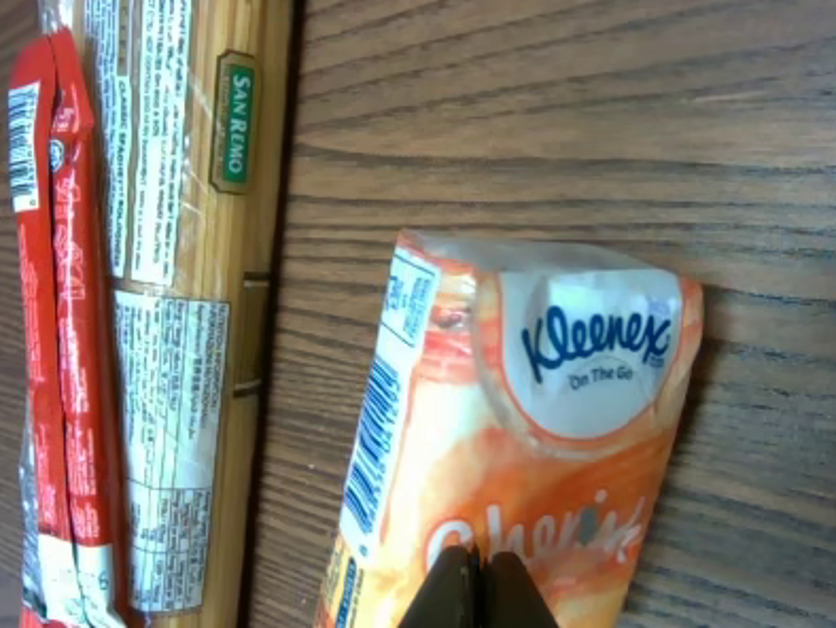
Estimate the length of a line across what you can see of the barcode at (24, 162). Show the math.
True size ≈ 3.0 cm
Edge pixels: (24, 88), (24, 208)
Apparent size = 208 − 88 = 120 px
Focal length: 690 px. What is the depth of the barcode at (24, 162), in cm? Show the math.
Depth = focal length × true size ÷ apparent size = 690 × 3.0 ÷ 120 = 17.2 cm
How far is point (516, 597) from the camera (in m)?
0.076
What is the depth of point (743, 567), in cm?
12.6
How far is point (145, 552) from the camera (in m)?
0.173
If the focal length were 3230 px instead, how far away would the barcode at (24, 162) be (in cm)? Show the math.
Depth = focal length × true size ÷ apparent size = 3230 × 3.0 ÷ 120 = 80.8 cm
